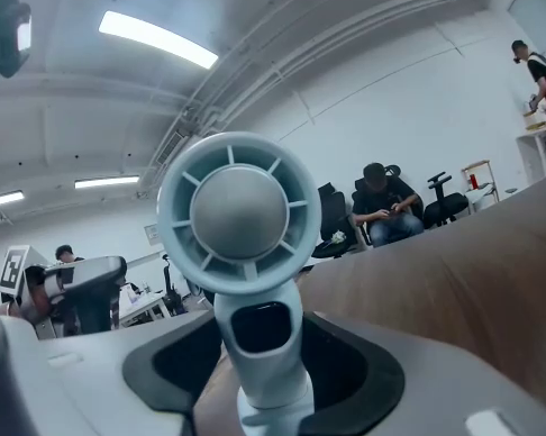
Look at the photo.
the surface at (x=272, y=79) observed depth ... 2.01 m
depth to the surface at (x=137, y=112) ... 2.06 m
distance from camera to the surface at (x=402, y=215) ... 1.34 m
